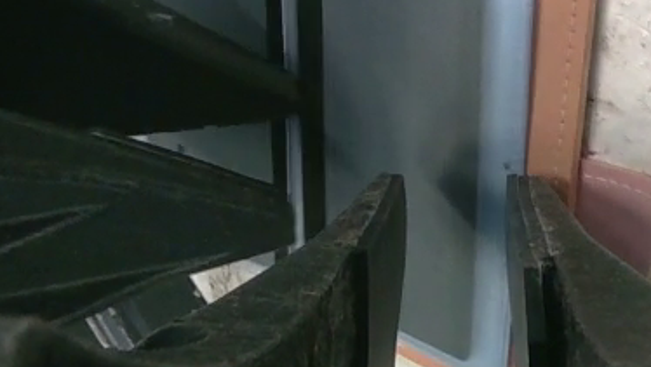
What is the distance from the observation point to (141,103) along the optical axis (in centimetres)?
18.8

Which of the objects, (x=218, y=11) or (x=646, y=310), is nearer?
(x=646, y=310)

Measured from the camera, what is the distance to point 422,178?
16.5 centimetres

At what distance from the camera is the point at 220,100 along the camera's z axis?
0.186m

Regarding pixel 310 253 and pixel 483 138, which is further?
pixel 483 138

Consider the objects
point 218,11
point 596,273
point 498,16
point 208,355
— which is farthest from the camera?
point 218,11

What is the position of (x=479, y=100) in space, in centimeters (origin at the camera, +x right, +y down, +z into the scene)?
(3.0, -1.6, 14.8)

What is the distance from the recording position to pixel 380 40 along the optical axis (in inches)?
6.38

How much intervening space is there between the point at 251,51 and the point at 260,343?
120 millimetres

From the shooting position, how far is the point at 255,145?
203 millimetres

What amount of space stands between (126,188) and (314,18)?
2.22 inches

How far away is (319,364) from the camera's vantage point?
77 millimetres

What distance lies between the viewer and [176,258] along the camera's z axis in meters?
0.166

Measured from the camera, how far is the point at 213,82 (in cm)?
18.2

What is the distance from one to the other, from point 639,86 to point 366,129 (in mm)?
65

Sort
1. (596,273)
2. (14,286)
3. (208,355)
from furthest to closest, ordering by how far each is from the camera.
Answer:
1. (14,286)
2. (596,273)
3. (208,355)

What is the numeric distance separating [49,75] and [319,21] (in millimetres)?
61

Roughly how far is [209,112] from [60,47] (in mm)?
34

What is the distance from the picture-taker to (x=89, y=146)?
147 millimetres

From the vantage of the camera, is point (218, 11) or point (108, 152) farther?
point (218, 11)

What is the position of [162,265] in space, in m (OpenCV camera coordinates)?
(-0.032, 0.016, 0.168)

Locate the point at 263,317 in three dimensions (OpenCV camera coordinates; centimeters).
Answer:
(-0.6, 1.4, 8.4)

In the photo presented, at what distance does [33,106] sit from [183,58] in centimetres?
3.8
